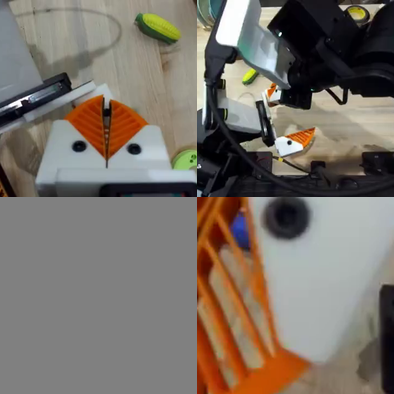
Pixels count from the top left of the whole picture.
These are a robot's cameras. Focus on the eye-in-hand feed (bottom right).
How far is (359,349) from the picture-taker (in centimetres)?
49.2

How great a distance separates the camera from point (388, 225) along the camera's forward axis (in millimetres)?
123

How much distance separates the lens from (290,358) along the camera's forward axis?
12.3 centimetres

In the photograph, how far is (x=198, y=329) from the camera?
130mm

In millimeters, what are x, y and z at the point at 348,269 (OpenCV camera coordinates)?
(13, -7, 122)

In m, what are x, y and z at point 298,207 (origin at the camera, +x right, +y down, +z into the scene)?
(0.000, -0.023, 0.124)

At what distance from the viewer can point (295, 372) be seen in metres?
0.124

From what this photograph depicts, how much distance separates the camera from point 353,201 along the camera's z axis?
123 mm

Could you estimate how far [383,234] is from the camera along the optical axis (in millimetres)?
123

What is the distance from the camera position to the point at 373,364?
1.566 ft

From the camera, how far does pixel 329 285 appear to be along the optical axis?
122 mm
